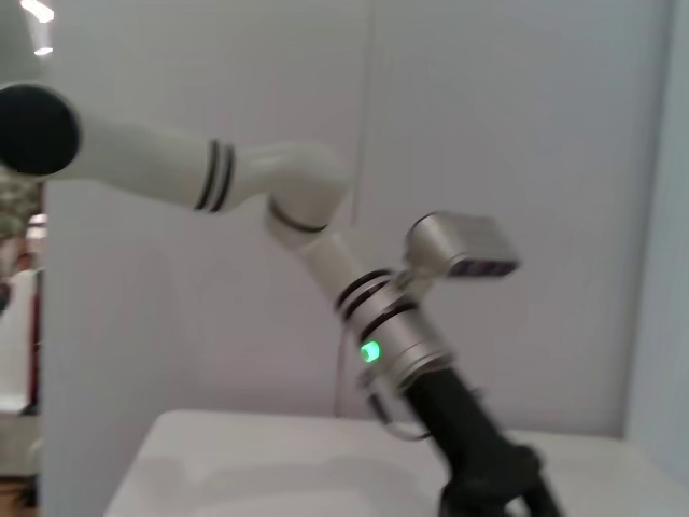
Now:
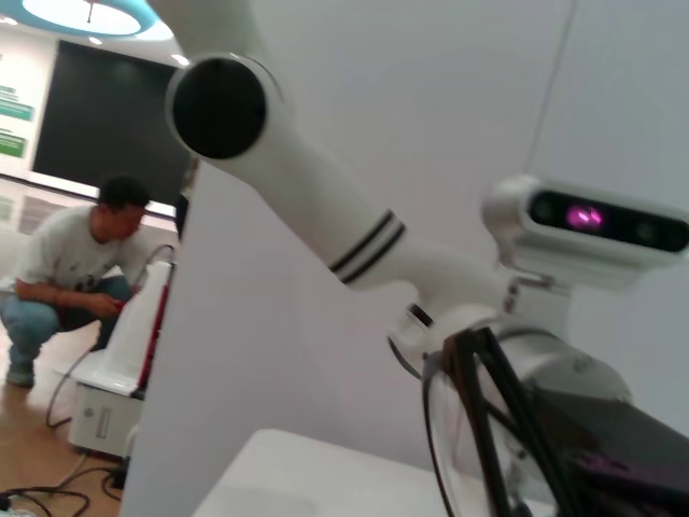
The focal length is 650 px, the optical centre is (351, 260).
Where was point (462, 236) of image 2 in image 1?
hidden
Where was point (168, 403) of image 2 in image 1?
[66, 408]
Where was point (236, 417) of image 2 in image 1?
[137, 407]
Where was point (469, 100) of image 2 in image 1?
[306, 75]
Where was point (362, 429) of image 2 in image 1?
[260, 392]
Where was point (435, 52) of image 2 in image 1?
[266, 32]
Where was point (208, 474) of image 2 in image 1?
[120, 466]
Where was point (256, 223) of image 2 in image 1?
[122, 220]
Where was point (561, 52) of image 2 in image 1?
[380, 20]
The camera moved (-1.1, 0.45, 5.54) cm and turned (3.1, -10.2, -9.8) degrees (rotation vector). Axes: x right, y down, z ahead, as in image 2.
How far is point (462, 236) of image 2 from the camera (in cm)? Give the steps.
Same point in image 1: hidden, so can't triangulate
Depth by eye ≈ 69.2 cm
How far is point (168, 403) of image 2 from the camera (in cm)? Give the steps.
Same point in image 1: (66, 408)
Lens distortion: small
Without the rotation = (66, 408) rotated by (-3.1, 10.2, 9.8) degrees = (170, 396)
Shift in y = 396 - 403 = -7 px, too small to triangulate
Depth by eye ≈ 73.5 cm
